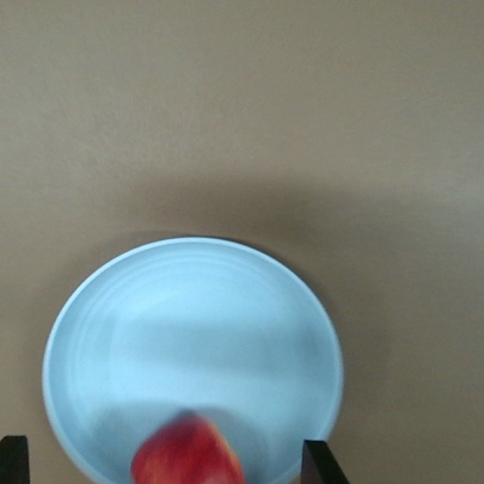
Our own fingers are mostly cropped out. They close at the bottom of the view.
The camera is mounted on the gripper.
Gripper needs to face the apple. What's the shift across and up/down in cm?
right 0.5 cm / down 5.7 cm

How far is the plate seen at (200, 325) displaced sideways from the gripper fingers in cm?
right 1.4 cm

Is the plate beyond where the jaws end up after a 6.8 cm advance along their pointing direction?
yes

What distance along the pointing axis separates the jaws from the apple in cm?
about 11.1 cm

